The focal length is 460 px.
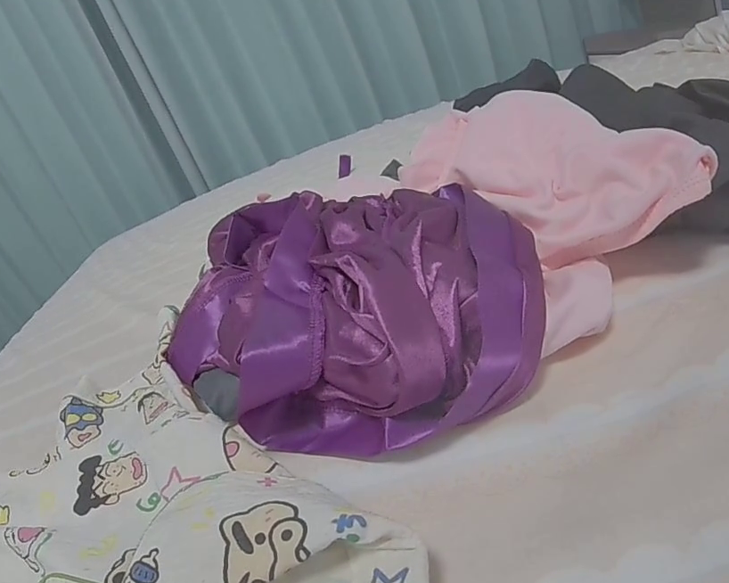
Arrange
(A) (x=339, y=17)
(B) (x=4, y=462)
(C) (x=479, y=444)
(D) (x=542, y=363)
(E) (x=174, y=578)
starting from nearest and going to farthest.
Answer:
(E) (x=174, y=578)
(C) (x=479, y=444)
(D) (x=542, y=363)
(B) (x=4, y=462)
(A) (x=339, y=17)

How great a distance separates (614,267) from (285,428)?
22.8 cm

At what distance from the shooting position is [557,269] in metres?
0.256

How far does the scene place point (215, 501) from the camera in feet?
0.568

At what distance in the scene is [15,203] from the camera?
4.797ft

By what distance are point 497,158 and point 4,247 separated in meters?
1.914

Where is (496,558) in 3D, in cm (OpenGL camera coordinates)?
(5.1, -9.2, -14.6)

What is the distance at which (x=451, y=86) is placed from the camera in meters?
1.509

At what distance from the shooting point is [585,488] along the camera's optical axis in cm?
16.1

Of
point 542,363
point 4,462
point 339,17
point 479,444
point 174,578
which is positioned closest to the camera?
point 174,578

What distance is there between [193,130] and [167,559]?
1506 millimetres

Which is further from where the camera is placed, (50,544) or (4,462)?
(4,462)

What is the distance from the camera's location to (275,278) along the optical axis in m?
0.270

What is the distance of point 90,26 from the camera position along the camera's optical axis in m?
1.264

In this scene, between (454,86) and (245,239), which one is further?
(454,86)

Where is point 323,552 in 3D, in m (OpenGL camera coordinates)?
(-0.013, -0.096, -0.152)

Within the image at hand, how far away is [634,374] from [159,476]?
0.793 ft

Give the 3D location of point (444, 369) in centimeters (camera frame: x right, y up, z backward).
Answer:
(3.6, -3.3, -20.2)

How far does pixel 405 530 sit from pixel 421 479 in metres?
0.046

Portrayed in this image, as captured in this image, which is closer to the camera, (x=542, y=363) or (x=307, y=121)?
(x=542, y=363)

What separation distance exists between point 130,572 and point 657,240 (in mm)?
372

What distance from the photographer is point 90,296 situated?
0.720 meters

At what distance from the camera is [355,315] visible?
0.721 feet
